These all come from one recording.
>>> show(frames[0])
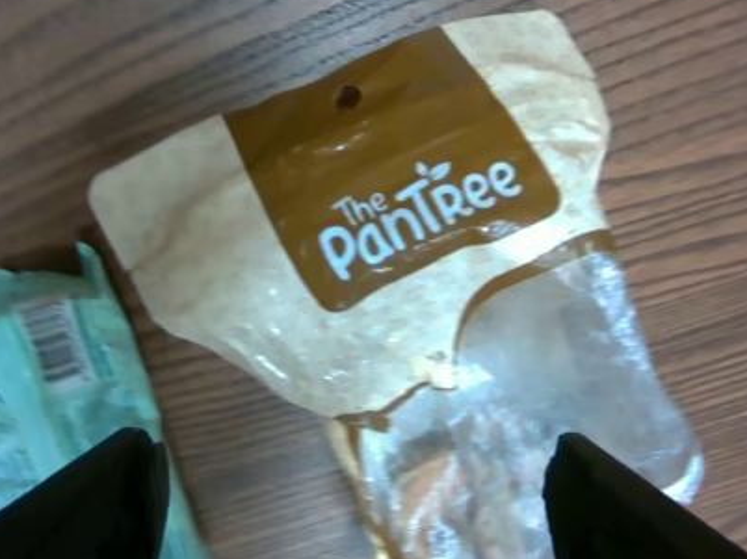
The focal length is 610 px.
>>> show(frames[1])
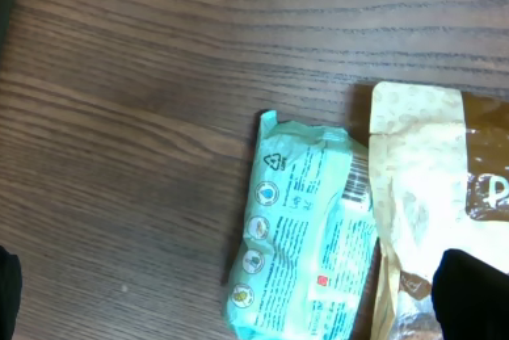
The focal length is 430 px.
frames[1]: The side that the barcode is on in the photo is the right.
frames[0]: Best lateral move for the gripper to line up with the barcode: left.
